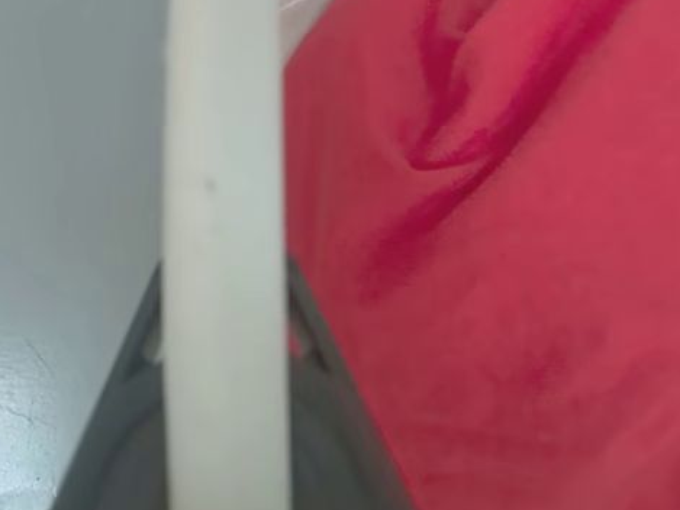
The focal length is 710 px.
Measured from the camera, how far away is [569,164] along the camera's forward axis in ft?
0.463

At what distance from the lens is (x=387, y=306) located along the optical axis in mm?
158

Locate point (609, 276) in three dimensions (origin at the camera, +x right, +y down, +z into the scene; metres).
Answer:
(0.051, 0.003, 0.146)

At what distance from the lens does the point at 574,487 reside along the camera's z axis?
0.519ft

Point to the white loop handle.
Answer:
(222, 23)

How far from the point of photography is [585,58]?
0.473 feet

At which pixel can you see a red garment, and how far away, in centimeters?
[619, 241], 14.4 centimeters

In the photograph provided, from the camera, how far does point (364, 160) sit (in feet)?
0.511

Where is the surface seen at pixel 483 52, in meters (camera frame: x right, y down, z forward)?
(0.029, -0.041, 0.146)

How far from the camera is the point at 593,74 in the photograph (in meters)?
0.140

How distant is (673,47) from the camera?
14.3 centimetres

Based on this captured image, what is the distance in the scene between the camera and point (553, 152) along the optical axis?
141 mm
